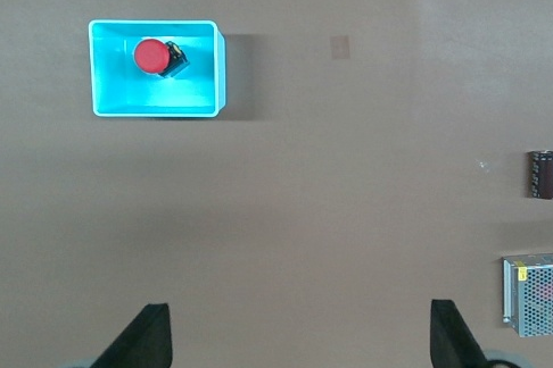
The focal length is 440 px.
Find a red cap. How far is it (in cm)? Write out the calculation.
Position in the image: (151, 56)
Edge pixels: (134, 56), (168, 56)
Size in pixels = 168 − 134 = 34 px
Actual size ≈ 4.0 cm
Depth = focal length × actual size / size in pixels = 440 × 4.0 / 34 = 51.8 cm
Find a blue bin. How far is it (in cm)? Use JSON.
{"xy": [124, 90], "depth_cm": 57.1}
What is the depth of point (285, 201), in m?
0.600
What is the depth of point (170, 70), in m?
0.524
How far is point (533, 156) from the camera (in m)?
0.595
